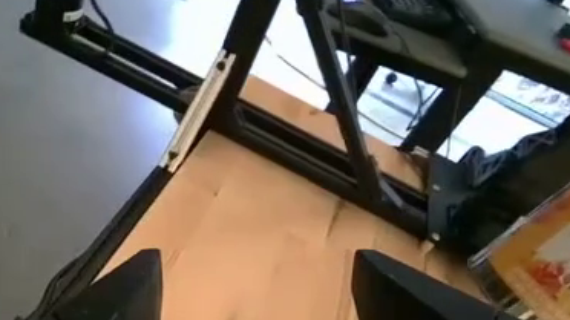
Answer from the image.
point [66, 205] observed depth (cm) ... 146.6
farther from viewpoint point [183, 233] vs point [91, 58] ... point [91, 58]
camera depth of point [556, 311] (cm) ... 22.9
depth at point [250, 124] (cm) ... 66.1
point [494, 235] z distance from camera (cm) ... 62.5
